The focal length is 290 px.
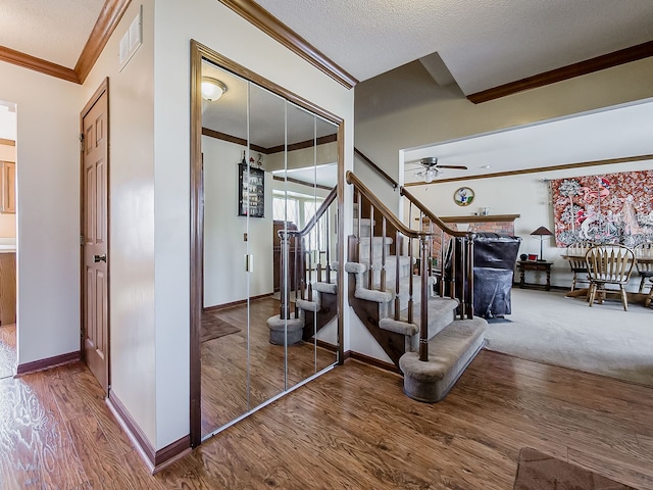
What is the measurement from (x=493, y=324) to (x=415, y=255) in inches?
124

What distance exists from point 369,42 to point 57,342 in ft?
11.0

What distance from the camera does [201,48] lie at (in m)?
1.46

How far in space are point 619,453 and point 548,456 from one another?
0.37 meters

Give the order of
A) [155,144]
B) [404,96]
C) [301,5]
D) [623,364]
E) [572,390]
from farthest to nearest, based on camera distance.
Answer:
[404,96] > [623,364] > [572,390] > [301,5] > [155,144]

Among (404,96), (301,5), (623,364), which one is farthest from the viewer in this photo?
(404,96)

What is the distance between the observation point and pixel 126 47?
155 centimetres

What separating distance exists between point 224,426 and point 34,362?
1838 millimetres

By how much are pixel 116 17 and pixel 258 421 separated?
2.45 metres

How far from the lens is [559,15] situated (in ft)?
6.14

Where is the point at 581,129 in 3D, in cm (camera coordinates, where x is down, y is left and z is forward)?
(-167, -368, 418)

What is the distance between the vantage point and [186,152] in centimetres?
143

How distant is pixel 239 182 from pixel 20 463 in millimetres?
1721

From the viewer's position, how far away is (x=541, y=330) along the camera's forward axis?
3.37 metres

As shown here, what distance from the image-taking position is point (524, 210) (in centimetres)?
651

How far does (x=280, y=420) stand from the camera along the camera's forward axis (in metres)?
1.69

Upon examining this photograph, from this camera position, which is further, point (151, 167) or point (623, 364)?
point (623, 364)

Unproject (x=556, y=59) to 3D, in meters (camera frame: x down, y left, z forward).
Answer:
(-1.52, -1.88, 2.37)

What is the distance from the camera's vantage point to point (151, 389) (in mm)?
1366

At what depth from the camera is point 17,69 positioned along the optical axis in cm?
211

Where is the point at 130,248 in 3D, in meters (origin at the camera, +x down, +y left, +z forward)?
(0.02, 1.05, 1.55)

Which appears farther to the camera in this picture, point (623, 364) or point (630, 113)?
point (630, 113)
